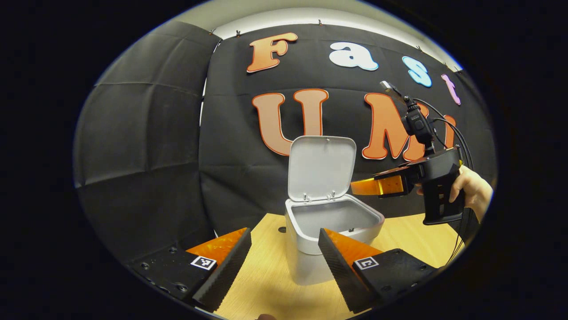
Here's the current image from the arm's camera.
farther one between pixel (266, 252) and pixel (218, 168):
pixel (218, 168)
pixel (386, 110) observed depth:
455 millimetres
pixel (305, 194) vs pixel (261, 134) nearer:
pixel (305, 194)
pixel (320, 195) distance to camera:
441 millimetres
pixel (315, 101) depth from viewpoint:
506 millimetres
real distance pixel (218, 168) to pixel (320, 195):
536 millimetres
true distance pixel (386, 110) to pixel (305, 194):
522 millimetres
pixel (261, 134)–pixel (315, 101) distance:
301 millimetres
